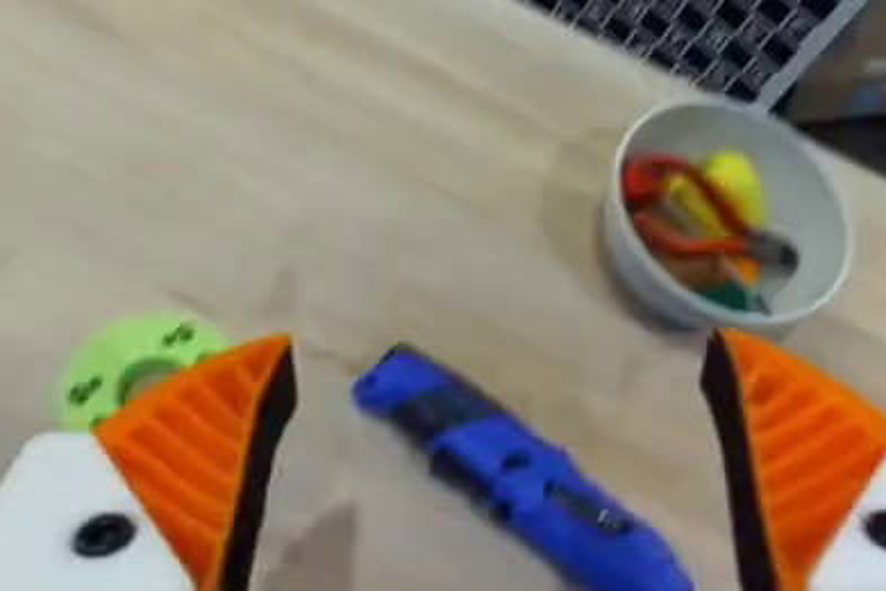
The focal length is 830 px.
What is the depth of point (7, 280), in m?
0.44
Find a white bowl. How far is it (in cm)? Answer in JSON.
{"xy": [734, 214], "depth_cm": 49.6}
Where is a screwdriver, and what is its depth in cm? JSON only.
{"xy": [530, 483], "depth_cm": 42.0}
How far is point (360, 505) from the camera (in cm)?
43.6
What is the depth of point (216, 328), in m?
0.45
